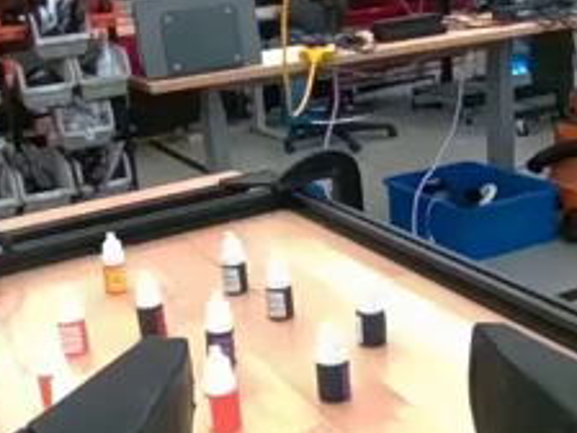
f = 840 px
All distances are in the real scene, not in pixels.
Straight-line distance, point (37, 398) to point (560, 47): 3407 millimetres.
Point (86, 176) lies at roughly 2451 millimetres from the camera.
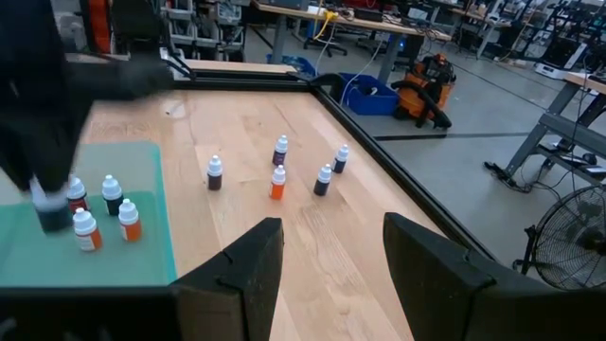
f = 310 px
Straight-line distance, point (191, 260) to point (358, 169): 304 millimetres.
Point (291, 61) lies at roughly 2998 millimetres from the camera.
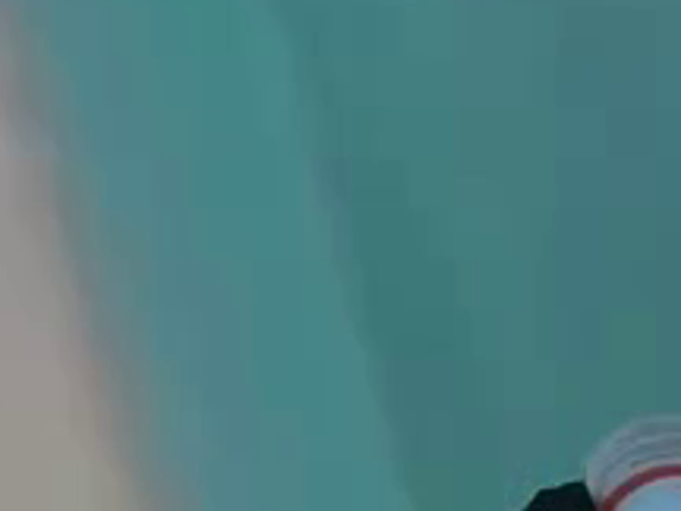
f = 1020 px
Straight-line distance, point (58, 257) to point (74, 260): 3 millimetres.
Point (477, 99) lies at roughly 180 millimetres from the camera.
